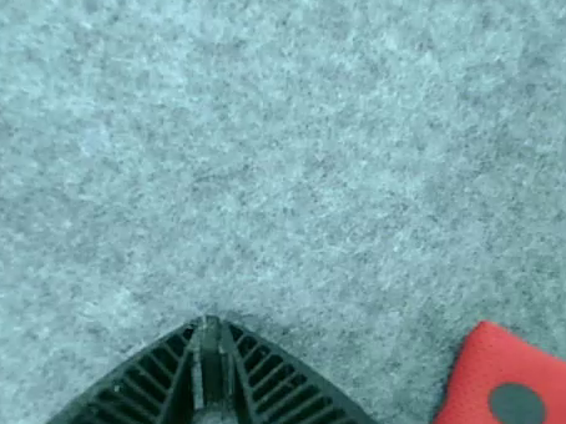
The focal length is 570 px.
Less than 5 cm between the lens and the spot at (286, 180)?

nope

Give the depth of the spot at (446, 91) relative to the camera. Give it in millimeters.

About 134 mm from the camera.

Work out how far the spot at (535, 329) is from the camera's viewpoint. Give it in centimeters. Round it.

Around 14 cm.

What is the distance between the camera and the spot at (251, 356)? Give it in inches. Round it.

The depth is 4 in.

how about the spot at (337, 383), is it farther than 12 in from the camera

nope

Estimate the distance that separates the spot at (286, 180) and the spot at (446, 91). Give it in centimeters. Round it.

Looks like 4 cm.

